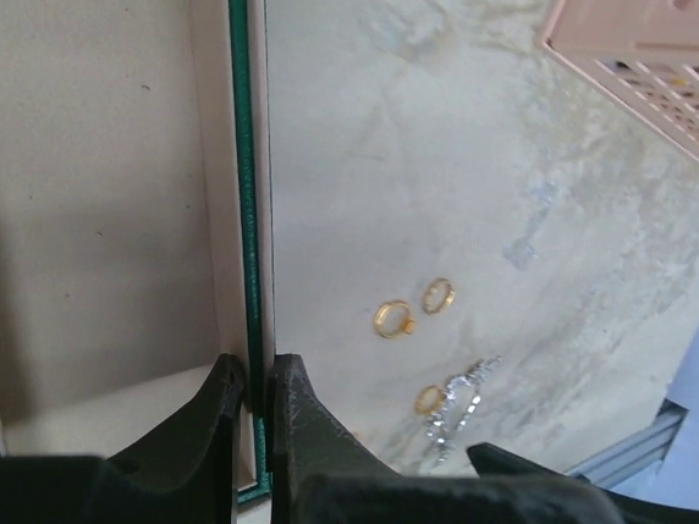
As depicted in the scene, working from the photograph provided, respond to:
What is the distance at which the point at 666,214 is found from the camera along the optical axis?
0.44 meters

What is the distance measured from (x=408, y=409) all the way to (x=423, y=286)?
0.290 feet

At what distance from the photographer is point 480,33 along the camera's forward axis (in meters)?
0.25

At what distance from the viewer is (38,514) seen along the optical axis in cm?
2.9

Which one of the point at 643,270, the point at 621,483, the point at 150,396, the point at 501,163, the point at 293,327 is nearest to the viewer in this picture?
the point at 150,396

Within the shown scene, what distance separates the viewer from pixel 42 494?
30 millimetres

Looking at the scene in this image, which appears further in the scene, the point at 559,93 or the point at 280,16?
the point at 559,93

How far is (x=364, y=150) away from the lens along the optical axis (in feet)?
0.77

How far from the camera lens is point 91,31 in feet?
0.48

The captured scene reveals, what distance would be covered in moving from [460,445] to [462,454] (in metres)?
0.01

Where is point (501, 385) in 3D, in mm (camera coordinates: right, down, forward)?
(109, 90, 390)

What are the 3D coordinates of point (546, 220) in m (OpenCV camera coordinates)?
(0.121, -0.025, 0.340)

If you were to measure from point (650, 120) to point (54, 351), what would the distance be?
36.4cm

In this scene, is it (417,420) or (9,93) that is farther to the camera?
(417,420)

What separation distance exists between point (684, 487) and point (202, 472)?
78.0cm

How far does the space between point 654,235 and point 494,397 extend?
18.6 centimetres

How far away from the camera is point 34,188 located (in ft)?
0.48

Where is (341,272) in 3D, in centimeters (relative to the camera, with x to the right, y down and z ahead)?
(-0.5, 0.5, 25.3)

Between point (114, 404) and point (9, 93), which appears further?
point (114, 404)

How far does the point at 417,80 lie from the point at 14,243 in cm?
17.4

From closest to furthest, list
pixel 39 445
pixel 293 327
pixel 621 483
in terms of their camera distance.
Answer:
pixel 39 445 < pixel 293 327 < pixel 621 483

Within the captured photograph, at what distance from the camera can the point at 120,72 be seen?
0.15 meters

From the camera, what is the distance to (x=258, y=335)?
148mm
